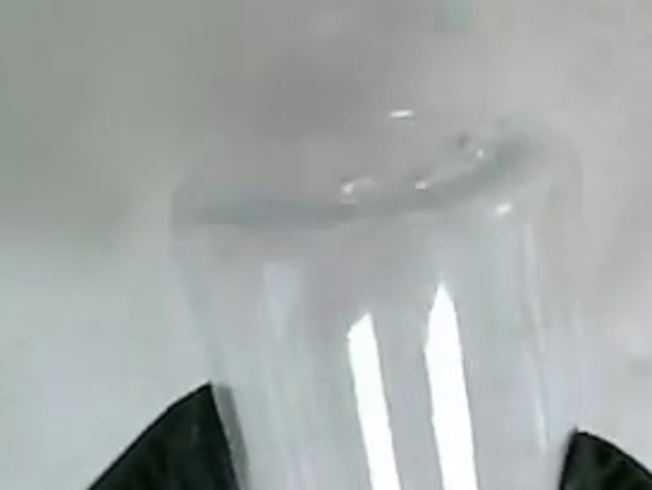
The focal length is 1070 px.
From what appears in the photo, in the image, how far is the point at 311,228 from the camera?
0.503 feet

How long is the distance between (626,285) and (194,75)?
2.78 inches

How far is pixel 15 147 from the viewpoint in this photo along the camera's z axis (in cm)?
14.7

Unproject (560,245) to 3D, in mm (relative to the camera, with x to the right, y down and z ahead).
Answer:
(35, 0, 157)

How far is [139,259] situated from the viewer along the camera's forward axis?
0.153 m

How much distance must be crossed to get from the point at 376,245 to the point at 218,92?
30mm

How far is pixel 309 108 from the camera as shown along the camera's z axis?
0.150m

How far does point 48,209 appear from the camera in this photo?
15.0 cm

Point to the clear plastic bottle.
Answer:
[378, 292]

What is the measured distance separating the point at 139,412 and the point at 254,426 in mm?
17

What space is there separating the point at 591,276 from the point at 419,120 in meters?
0.035

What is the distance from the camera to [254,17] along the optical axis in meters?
0.142

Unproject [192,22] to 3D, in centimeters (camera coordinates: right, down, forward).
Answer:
(-1.7, -2.8, 14.2)

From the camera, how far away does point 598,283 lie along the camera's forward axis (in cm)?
16.0

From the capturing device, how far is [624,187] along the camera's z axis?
156 millimetres
